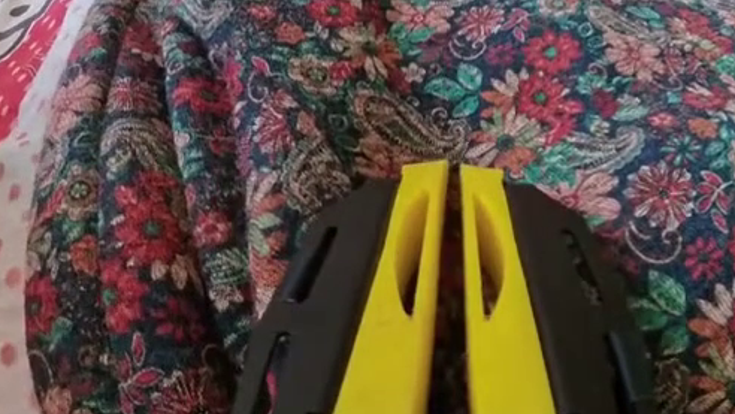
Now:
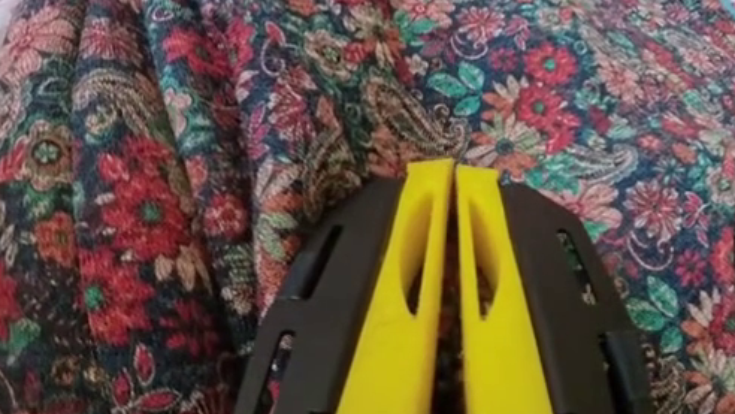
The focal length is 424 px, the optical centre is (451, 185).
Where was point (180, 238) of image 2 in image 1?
[176, 249]
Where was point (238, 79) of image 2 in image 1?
[233, 111]
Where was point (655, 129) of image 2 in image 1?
[672, 105]
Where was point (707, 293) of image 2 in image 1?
[724, 286]
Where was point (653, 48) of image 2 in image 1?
[686, 16]
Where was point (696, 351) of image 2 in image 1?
[708, 353]
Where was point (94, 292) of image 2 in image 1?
[108, 293]
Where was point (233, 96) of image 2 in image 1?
[232, 126]
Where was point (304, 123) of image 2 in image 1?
[283, 136]
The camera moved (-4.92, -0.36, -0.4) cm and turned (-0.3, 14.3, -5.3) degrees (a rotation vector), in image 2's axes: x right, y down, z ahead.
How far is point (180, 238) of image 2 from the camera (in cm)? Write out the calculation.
Same point in image 1: (176, 249)
Lens distortion: too large to triangulate
Estimated depth ≈ 10.5 cm
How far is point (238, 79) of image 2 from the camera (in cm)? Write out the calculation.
Same point in image 1: (233, 111)
Lens distortion: too large to triangulate
Estimated depth ≈ 14.3 cm
